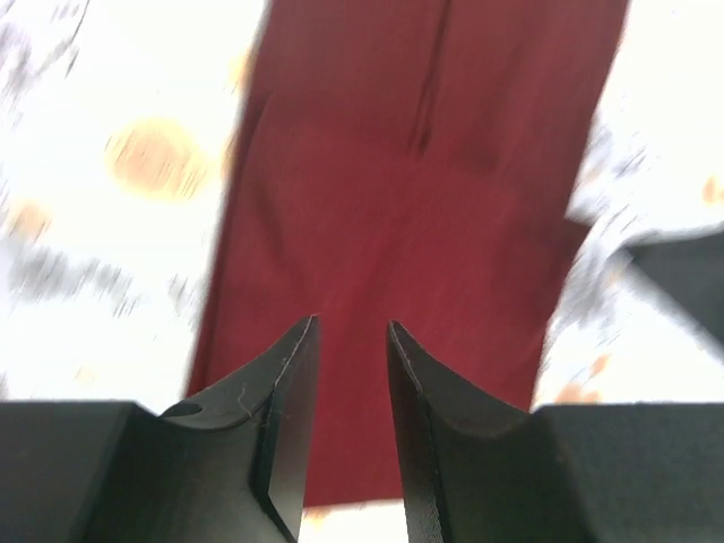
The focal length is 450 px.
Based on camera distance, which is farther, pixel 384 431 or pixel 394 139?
pixel 384 431

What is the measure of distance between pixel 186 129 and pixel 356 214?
0.088m

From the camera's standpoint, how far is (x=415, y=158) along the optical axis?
0.238 m

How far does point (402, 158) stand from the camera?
0.234m

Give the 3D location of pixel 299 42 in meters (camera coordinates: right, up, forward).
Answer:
(-0.024, 0.106, 0.200)

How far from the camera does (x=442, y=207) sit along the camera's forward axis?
0.832ft

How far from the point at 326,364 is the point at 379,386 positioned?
39 millimetres

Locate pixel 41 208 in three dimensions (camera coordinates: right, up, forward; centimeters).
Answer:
(-11.8, 2.5, 16.6)

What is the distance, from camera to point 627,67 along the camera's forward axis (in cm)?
32.6

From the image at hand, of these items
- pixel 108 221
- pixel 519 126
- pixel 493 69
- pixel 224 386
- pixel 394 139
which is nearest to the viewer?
pixel 224 386

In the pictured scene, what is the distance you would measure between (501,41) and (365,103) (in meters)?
0.101

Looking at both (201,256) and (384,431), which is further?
(384,431)

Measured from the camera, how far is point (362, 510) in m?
0.283

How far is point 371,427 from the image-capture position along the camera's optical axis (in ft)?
0.847

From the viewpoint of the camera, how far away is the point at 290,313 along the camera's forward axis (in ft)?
0.711

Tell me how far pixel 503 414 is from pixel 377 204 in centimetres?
17.3

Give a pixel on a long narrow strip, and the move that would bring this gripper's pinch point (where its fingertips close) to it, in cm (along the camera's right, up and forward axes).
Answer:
[419,170], offset (3.7, 7.5, 9.2)

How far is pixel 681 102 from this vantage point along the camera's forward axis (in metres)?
0.373
